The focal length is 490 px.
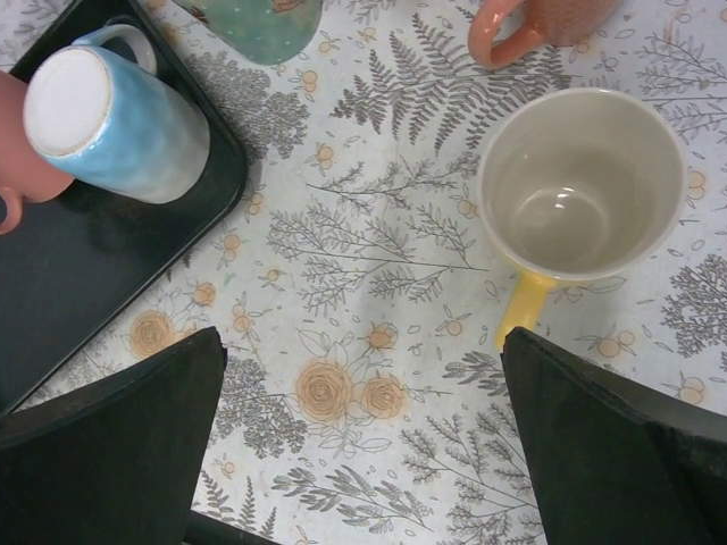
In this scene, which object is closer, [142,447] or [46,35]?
[142,447]

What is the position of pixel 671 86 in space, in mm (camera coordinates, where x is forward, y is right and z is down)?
(285, 180, -109)

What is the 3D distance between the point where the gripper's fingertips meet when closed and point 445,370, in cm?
17.2

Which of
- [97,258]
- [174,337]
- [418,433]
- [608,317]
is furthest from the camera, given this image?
[97,258]

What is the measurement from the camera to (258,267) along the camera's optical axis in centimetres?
35.4

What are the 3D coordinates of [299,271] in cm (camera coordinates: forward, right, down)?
(34.5, -4.5, 0.0)

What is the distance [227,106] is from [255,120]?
0.093ft

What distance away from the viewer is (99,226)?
0.401 metres

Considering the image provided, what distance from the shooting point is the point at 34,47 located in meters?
0.409

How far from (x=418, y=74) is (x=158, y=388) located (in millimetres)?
291

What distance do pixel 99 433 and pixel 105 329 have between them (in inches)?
13.72

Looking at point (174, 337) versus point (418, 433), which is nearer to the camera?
point (418, 433)

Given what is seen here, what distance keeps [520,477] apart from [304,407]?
14.4 centimetres

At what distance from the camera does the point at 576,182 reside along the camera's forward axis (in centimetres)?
29.0

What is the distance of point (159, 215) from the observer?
383 mm

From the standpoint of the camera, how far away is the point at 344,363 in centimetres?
32.8

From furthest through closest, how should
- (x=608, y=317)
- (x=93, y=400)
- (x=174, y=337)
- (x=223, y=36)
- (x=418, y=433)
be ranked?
(x=174, y=337), (x=223, y=36), (x=418, y=433), (x=608, y=317), (x=93, y=400)

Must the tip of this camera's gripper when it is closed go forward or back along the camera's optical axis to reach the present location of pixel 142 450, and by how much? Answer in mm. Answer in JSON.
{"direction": "back", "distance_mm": 54}

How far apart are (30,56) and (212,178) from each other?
0.204m

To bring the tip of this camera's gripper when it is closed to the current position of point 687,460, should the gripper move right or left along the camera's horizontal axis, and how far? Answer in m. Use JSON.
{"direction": "right", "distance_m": 0.043}

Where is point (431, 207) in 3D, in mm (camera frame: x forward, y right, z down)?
(321, 44, -43)

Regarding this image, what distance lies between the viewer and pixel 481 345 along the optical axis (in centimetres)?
30.3

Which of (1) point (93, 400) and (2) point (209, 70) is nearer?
(1) point (93, 400)

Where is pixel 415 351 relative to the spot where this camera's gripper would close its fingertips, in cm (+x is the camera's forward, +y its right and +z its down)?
(16.6, 3.3, 3.1)

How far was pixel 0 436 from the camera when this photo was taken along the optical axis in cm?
6.9

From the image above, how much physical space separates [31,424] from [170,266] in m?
0.315

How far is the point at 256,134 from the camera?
36.6cm
